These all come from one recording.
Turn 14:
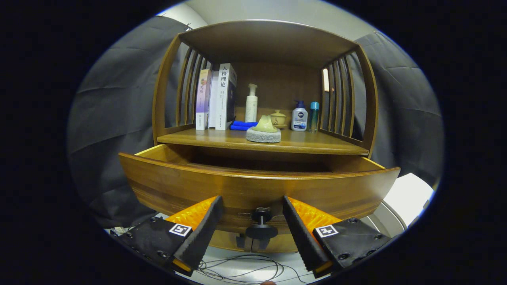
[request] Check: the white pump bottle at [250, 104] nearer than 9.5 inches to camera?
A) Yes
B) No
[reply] B) No
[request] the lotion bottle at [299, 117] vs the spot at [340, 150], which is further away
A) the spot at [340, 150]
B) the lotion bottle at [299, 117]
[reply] B) the lotion bottle at [299, 117]
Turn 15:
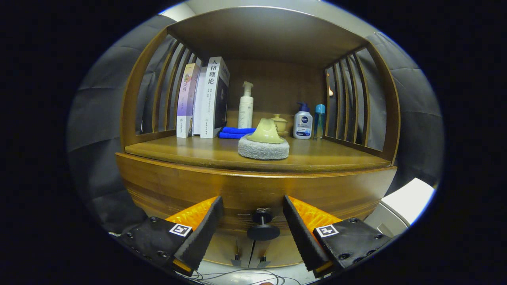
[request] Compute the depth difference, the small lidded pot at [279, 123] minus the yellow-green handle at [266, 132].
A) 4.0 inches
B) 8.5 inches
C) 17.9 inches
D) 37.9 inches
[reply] B) 8.5 inches
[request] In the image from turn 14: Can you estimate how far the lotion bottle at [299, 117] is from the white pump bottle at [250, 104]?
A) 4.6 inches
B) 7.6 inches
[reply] B) 7.6 inches
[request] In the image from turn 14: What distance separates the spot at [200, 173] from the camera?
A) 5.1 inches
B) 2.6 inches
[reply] A) 5.1 inches
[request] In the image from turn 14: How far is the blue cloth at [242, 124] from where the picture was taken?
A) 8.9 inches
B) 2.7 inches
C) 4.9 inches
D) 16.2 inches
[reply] D) 16.2 inches
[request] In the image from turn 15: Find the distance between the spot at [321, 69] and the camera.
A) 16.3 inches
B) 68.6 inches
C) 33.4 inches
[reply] A) 16.3 inches
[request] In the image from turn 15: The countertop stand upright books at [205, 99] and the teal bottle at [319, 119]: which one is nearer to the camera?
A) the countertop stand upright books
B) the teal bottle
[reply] A) the countertop stand upright books
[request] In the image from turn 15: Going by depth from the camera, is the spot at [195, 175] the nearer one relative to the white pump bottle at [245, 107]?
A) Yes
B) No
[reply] A) Yes
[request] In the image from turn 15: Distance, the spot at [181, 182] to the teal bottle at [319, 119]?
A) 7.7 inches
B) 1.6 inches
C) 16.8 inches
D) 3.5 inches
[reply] C) 16.8 inches
